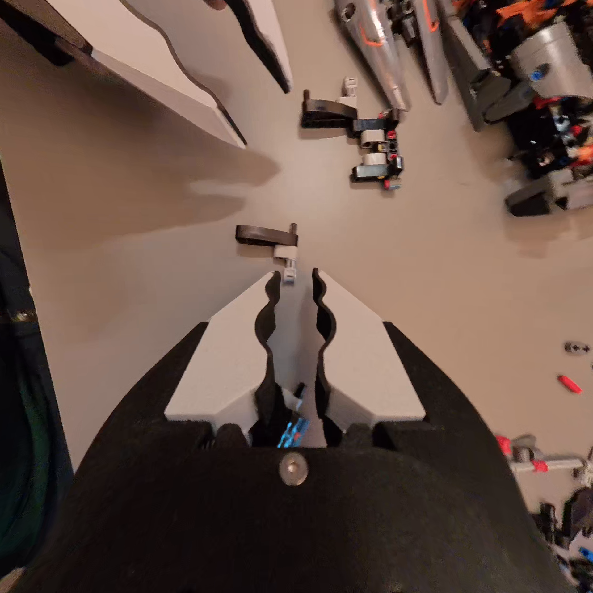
Work out how far pixel [169, 378] is from the camera's viewpoint. Measure in centimetres.
=> 7.2 cm
How far back from the lens is pixel [501, 44] in centimetres?
=> 16.9 cm
Given pixel [582, 234] and pixel [86, 562], return the one closer to the camera.
=> pixel [86, 562]
Report the depth value at pixel [128, 49]. Measure in centimetres.
=> 9.5 cm
What's the camera's distance to pixel [61, 160] in centimetres?
=> 16.1 cm
If you measured straight from pixel [128, 49] to pixel [501, 44] with a ruler, what would you get in centimetres?
=> 22.9 cm
i need the depth for pixel [132, 236]
Measure in centimetres.
=> 16.2 cm
Distance, pixel [582, 234] to pixel [86, 562] in centimetres?
=> 29.4 cm
